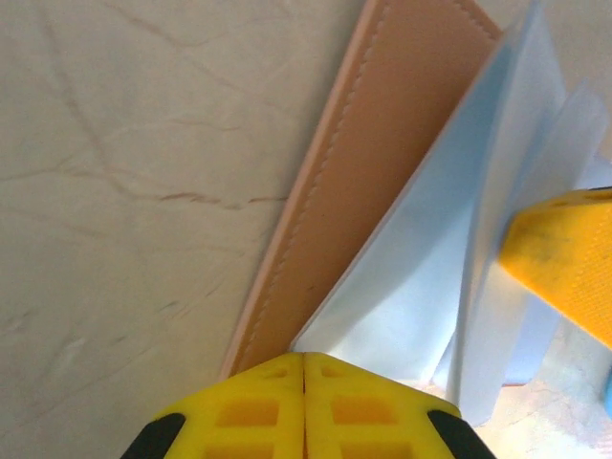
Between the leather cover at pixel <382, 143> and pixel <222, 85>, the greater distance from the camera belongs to the leather cover at pixel <382, 143>.
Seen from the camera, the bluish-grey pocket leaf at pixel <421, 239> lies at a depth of 0.109 m.
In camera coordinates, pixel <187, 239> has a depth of 0.074 m.
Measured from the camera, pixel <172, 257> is 0.073 m away.
